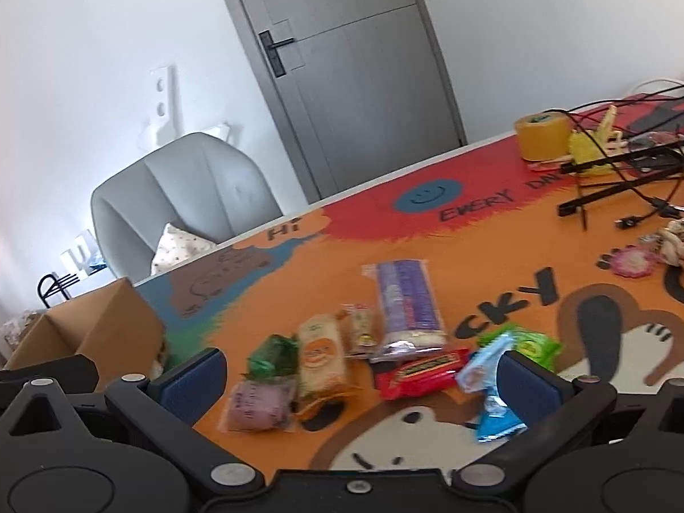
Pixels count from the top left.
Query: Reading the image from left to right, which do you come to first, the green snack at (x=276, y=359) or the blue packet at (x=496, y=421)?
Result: The green snack
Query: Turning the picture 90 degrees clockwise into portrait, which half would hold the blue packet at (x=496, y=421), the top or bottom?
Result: Bottom
